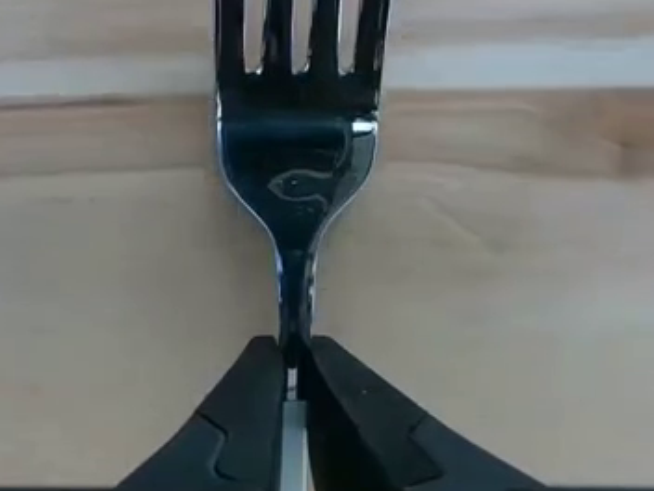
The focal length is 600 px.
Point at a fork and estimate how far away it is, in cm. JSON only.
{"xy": [298, 116], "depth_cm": 9.5}
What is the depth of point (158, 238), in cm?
11.0
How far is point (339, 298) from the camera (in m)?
0.116
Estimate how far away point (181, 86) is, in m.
0.101
